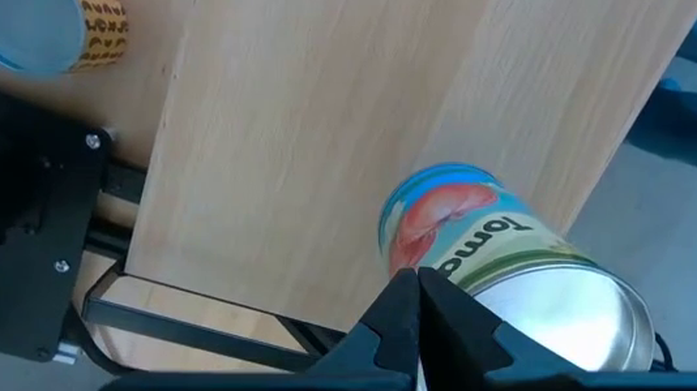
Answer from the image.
I'm trying to figure out if pixel (692, 352) or the flat pale-wood shelf panel at (343, 130) is closer to the camera. Which?
A) pixel (692, 352) B) the flat pale-wood shelf panel at (343, 130)
Answer: B
Give the range difference of pixel (295, 16) relative to pixel (279, 385).
A) 8 inches B) 5 inches C) 13 inches
Answer: B
How far does the camera sit from pixel (366, 120)?
A) 7 inches B) 11 inches C) 5 inches D) 3 inches
Answer: A
How far is the flat pale-wood shelf panel at (343, 130) located from pixel (384, 331)?
A) 10 inches B) 5 inches
Answer: B
